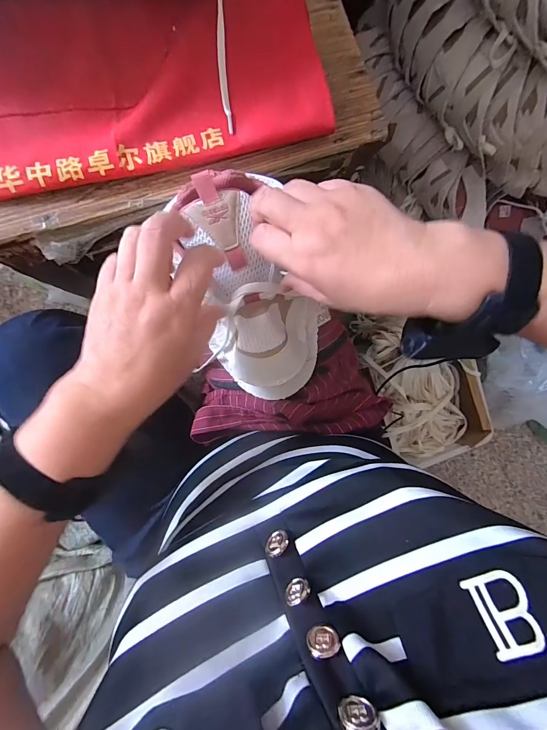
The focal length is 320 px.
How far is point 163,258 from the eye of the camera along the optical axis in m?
0.214

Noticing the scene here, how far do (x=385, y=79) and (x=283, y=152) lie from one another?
0.400 metres

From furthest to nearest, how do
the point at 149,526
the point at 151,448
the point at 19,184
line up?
the point at 151,448
the point at 149,526
the point at 19,184

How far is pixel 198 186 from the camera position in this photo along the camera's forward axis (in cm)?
26.7

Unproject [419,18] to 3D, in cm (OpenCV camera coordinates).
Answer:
(21.0, -49.7, 46.3)

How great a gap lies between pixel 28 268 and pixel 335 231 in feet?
1.131

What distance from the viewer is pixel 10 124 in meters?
0.283

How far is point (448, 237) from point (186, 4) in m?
0.331

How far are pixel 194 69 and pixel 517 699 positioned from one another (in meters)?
0.496

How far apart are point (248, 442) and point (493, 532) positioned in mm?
248

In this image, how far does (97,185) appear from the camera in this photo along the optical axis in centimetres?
30.6

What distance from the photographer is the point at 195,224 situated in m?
0.276

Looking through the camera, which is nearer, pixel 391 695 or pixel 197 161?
pixel 391 695

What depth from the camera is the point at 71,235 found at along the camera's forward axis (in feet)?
1.036

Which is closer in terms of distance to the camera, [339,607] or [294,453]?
[339,607]

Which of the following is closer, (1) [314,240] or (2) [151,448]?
(1) [314,240]

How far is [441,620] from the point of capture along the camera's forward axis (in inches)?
6.41

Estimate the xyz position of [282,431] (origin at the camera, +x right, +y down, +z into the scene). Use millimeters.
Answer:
(11, 76, 367)

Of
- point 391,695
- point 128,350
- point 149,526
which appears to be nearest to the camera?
point 391,695

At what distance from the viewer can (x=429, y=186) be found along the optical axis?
2.027 ft

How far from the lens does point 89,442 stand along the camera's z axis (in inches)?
8.42

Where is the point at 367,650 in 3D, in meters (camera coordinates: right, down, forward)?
(0.047, 0.144, 0.162)

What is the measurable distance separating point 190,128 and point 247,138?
2.17 inches
